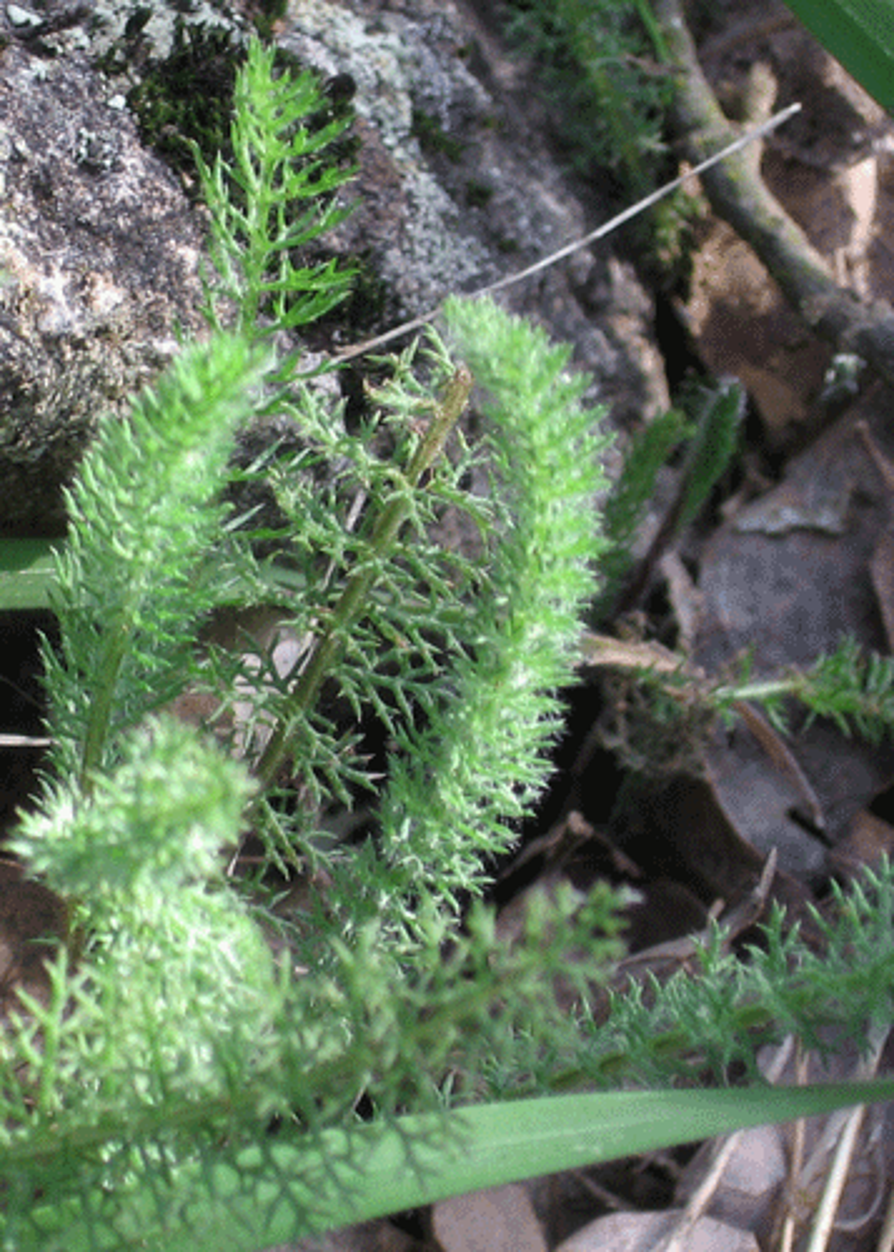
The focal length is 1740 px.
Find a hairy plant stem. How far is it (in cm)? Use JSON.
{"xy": [361, 577], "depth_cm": 26.2}
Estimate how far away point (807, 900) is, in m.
0.346
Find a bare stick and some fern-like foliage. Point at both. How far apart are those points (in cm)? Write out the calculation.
Bare stick: pixel (579, 241), depth ≈ 34.2 cm
Fern-like foliage: pixel (141, 552), depth ≈ 23.2 cm
Offset in the image plane ≈ 9.4 cm
Depth offset = 34.2 - 23.2 = 11.0 cm
Distance = sqrt(offset in the image plane^2 + depth offset^2) = sqrt(9.4^2 + 11.0^2) = 14.5 cm
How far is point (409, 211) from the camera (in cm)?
32.8
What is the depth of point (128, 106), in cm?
29.2
